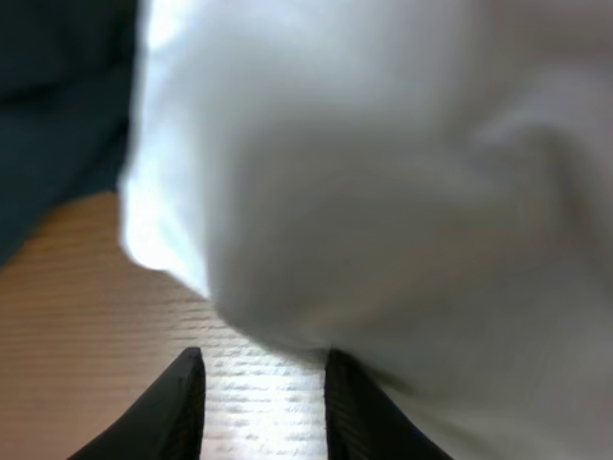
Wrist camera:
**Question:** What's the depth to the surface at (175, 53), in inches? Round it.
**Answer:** 5 in

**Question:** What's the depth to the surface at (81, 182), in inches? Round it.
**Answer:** 6 in

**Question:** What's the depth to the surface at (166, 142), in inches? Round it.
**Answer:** 6 in

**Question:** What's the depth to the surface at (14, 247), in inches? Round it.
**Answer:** 7 in

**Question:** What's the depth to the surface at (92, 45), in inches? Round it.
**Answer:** 6 in

